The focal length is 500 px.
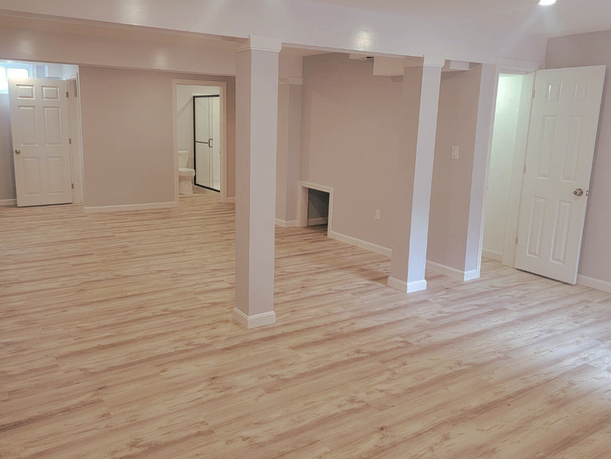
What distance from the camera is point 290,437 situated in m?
2.49

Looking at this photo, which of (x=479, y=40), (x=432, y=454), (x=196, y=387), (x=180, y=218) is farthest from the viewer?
(x=180, y=218)

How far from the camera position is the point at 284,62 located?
261 inches

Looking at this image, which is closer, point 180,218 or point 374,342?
point 374,342

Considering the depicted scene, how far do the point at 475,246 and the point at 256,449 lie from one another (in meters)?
3.42

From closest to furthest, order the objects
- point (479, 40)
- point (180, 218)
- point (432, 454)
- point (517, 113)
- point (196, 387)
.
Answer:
point (432, 454)
point (196, 387)
point (479, 40)
point (517, 113)
point (180, 218)

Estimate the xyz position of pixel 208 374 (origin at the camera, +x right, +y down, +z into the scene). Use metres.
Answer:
(-0.60, 0.89, 3.05)

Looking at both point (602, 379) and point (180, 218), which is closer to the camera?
point (602, 379)

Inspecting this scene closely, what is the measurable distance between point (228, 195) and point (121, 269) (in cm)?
422

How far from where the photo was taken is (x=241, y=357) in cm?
330

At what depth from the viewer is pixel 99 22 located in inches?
115

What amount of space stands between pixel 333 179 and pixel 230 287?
97.9 inches

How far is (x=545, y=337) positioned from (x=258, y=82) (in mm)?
2802

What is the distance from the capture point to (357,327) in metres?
3.84

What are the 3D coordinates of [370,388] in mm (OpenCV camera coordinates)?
(386, 943, 2978)

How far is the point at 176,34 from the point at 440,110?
2.88 metres

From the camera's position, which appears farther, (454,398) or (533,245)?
(533,245)

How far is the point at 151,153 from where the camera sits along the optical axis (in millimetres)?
8104

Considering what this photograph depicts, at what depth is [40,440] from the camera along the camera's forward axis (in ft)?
7.76

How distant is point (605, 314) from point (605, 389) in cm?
140

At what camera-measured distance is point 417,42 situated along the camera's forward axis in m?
4.19

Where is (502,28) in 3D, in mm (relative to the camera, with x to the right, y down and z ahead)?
(1748, -1783, 4526)

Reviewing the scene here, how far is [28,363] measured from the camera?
3.10 metres
